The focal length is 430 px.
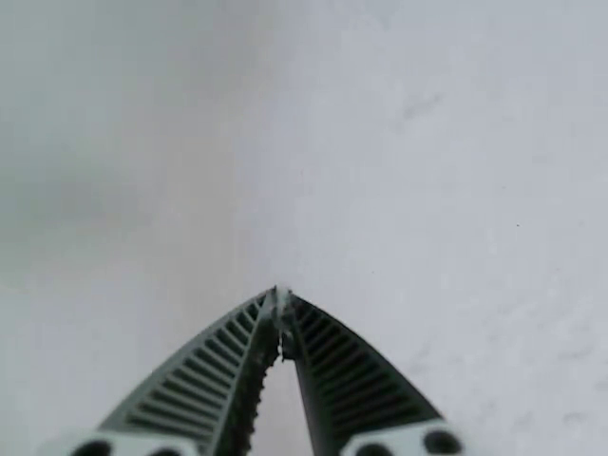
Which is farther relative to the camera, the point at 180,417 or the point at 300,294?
the point at 300,294

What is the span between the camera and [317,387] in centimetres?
9.4

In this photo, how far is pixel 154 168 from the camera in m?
0.198

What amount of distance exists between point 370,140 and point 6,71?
6.46 inches

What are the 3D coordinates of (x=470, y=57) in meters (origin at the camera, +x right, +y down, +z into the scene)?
(0.073, -0.075, 0.189)

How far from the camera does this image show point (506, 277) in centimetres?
21.0

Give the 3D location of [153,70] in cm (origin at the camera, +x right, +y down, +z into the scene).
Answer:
(-6.6, -6.9, 18.8)

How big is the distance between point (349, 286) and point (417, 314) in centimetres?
3.7

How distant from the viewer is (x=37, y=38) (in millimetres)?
185

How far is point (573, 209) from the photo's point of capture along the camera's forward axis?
0.204m

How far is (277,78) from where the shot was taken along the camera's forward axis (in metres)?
0.190

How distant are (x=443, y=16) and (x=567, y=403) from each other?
0.660 feet

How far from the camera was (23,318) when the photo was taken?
0.689 feet

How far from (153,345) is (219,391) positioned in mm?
137

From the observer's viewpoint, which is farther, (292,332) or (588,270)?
(588,270)

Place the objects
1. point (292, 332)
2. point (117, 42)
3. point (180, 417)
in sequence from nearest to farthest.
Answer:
point (180, 417) → point (292, 332) → point (117, 42)

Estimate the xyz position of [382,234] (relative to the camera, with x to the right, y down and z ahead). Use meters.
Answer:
(0.038, 0.003, 0.205)

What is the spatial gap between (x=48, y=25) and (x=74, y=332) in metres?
0.141

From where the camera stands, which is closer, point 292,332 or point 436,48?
point 292,332

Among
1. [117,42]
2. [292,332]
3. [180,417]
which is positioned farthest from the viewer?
[117,42]

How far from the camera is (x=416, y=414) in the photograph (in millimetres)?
83

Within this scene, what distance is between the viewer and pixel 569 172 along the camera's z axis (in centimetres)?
20.1

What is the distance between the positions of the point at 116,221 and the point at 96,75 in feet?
0.214
